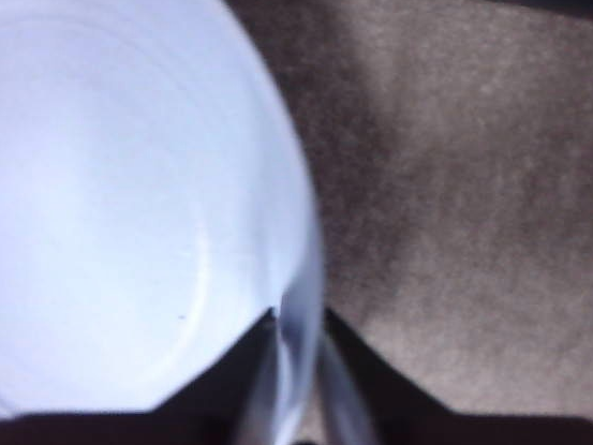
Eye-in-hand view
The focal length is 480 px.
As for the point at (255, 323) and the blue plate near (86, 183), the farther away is the blue plate near (86, 183).
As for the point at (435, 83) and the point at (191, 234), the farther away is the point at (191, 234).
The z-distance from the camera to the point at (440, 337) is 13.2 cm.
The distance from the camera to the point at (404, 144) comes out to 12.3 cm.
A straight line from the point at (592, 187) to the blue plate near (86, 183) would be 13.5 cm long.
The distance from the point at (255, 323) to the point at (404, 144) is 5.8 cm.
